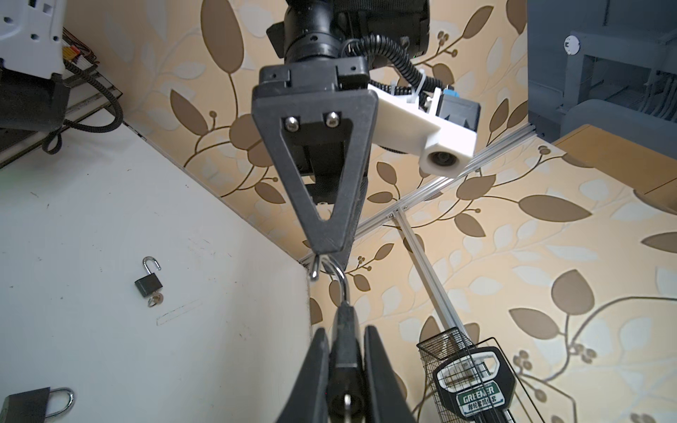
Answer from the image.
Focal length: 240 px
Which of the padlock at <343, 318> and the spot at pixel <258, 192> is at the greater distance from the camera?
the spot at pixel <258, 192>
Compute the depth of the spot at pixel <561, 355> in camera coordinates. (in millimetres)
476 millimetres
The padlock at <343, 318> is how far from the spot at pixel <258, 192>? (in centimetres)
73.7 centimetres
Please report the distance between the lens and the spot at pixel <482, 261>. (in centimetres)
66.0 centimetres
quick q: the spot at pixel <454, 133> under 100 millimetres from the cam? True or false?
false
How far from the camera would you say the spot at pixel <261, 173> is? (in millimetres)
733 millimetres
